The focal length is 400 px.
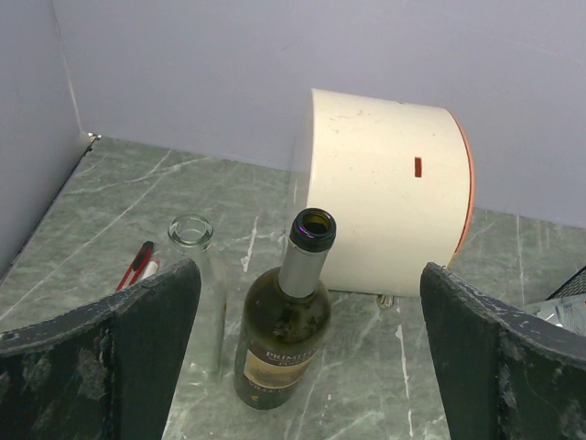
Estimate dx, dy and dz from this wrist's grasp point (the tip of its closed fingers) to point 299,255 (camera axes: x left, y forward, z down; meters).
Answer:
(0.001, 0.108, 0.004)

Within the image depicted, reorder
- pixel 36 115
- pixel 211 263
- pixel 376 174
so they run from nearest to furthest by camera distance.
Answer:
pixel 211 263 < pixel 376 174 < pixel 36 115

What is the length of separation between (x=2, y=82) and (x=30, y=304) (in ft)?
0.86

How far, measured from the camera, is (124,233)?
57.0 cm

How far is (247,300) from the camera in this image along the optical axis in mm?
325

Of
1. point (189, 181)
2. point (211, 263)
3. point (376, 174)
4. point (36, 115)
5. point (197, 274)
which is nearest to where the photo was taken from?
point (197, 274)

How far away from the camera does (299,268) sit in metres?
0.27

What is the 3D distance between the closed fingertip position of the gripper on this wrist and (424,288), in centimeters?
4.3

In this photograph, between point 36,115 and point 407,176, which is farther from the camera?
point 36,115

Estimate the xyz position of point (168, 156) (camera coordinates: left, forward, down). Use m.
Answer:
(0.207, 0.684, -0.107)

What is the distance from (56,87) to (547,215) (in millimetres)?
878

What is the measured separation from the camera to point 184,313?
0.444 feet

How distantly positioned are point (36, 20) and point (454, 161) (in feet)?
1.80

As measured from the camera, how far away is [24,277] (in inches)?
19.93

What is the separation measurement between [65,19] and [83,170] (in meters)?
0.21

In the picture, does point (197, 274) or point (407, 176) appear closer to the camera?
point (197, 274)

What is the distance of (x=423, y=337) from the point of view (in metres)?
0.54

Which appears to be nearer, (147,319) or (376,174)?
(147,319)

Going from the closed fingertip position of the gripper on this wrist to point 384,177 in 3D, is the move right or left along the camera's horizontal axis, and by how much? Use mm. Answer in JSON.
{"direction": "right", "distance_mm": 84}

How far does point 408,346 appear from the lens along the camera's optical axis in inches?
20.64

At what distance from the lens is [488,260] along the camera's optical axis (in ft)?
2.13

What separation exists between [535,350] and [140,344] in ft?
0.30

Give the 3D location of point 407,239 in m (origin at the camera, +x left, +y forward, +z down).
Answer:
(-0.119, 0.399, 0.020)

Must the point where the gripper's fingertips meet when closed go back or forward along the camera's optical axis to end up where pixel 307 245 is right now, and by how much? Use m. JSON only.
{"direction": "forward", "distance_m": 0.099}

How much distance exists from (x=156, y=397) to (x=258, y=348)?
0.721 feet

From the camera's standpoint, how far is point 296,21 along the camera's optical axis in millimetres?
539

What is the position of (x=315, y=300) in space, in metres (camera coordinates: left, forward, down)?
(-0.018, 0.310, 0.063)
